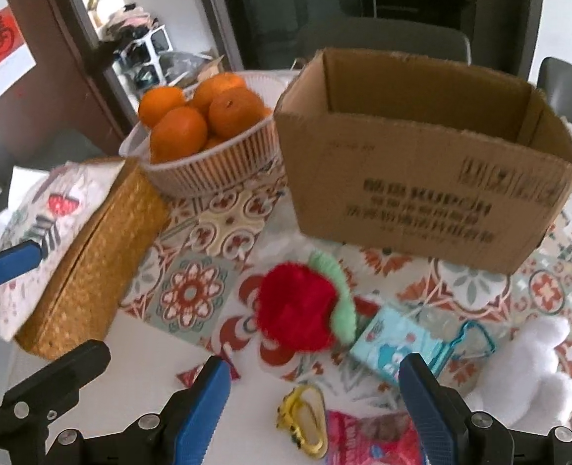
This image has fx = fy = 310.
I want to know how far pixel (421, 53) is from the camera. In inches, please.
I'd estimate 19.0 in.
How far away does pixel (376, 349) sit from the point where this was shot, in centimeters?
Pixel (376, 349) sits about 20.7 cm away.
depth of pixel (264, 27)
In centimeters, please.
Maybe 134.0 cm.
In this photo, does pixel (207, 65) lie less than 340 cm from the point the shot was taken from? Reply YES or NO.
YES
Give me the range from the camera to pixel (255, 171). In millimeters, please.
Estimated at 390 mm.
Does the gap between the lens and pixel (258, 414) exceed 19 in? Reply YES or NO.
NO
